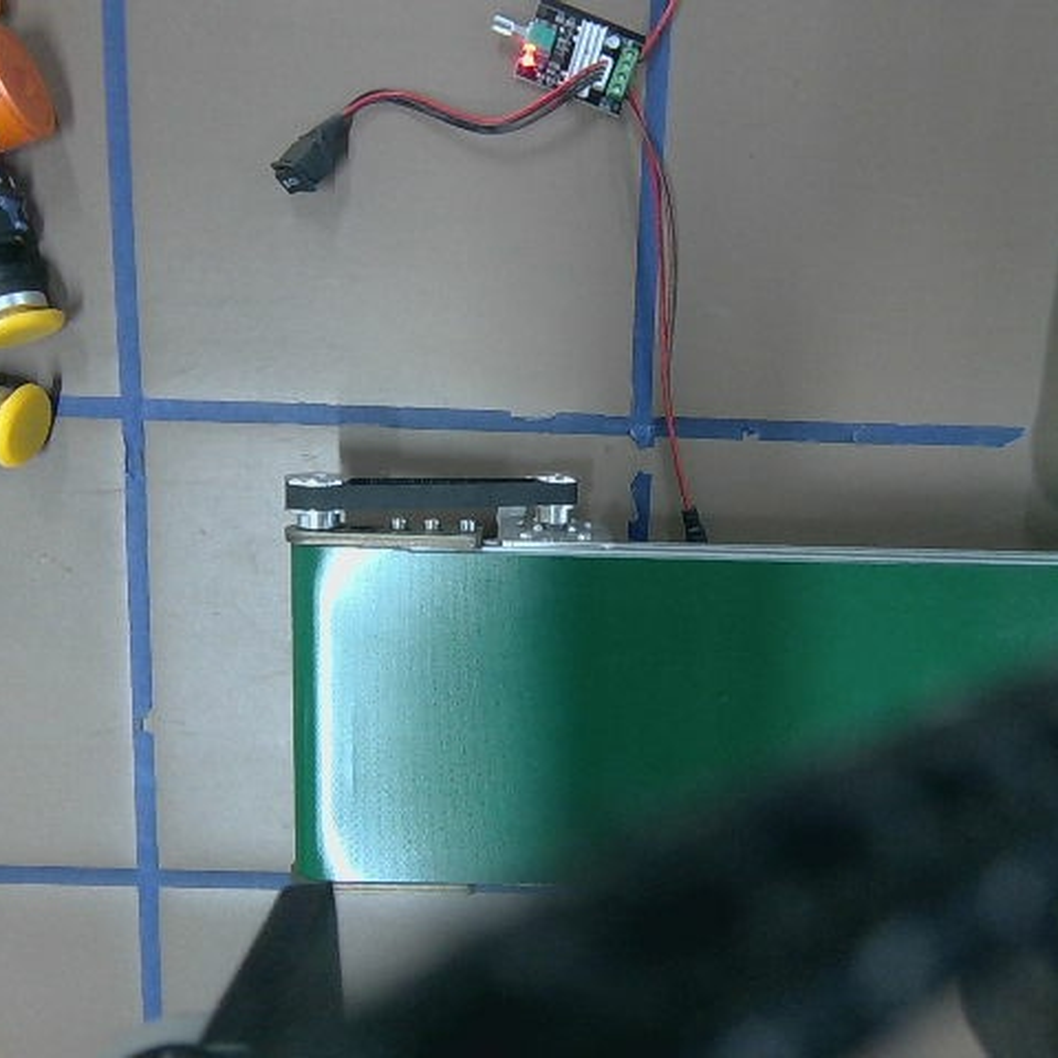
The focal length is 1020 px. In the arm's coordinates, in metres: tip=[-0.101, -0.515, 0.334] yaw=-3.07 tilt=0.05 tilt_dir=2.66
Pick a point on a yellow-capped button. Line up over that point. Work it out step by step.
Yellow-capped button: pixel (18, 428)
Spot straight below the gripper: (566, 581)
Gap right in the image ≈ -0.240 m
Gap up in the image ≈ 0.067 m
Image right, in the arm's axes = (cos(yaw), sin(yaw)) = (cos(-3.07), sin(-3.07)) = (-0.997, -0.072)
Image up, in the arm's axes = (-sin(yaw), cos(yaw)) = (0.072, -0.997)
Move = gap right × image right + gap up × image up = -0.240 × (-0.997, -0.072) + 0.067 × (0.072, -0.997) = (0.244, -0.050) m
New position = tip + move = (-0.101, -0.515) + (0.244, -0.050) = (0.143, -0.565) m
Distance to move = √(0.244² + (-0.050)²) = 0.249 m
Lined up before the move (within 0.02 m)? 0.249 ≥ 0.02, so no
